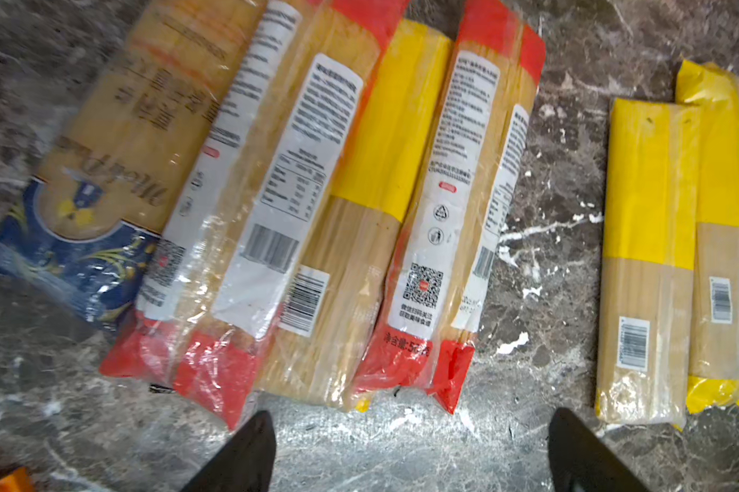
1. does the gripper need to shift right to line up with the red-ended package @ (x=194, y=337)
no
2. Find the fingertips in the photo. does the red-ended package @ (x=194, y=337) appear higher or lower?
higher
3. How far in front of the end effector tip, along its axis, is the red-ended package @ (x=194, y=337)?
about 3.7 inches
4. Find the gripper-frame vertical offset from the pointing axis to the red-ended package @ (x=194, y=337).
2.3 inches down
